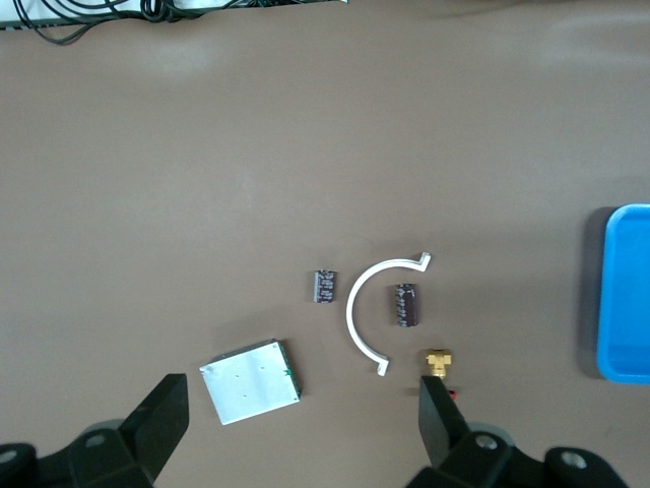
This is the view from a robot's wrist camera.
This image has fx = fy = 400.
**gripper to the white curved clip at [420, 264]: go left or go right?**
My answer: right.

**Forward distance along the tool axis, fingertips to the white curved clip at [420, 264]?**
16.7 in from the fingertips.

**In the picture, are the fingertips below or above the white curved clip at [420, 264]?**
In the picture, the fingertips are below the white curved clip at [420, 264].

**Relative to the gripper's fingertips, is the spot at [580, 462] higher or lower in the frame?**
The spot at [580, 462] is lower in the frame.

